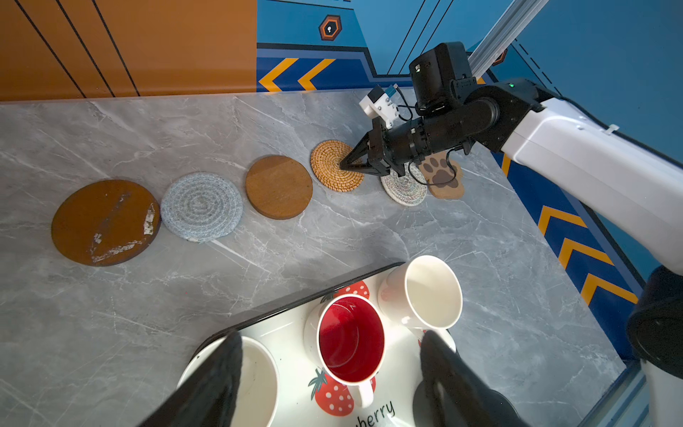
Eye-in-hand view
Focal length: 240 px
**Question:** Can you tell whether the grey woven round at (x=202, y=208) is broader than 0.2 m? Yes or no?
**Answer:** No.

**Question:** Need depth of the red-lined mug at (x=345, y=328) from the camera.
**Answer:** Maybe 0.339 m.

**Question:** depth of the grey woven round at (x=202, y=208)
**Answer:** Looks like 0.351 m.

**Question:** how far away is the scuffed brown disc at (x=105, y=223) from the camera in this shot
**Answer:** Looks like 0.304 m.

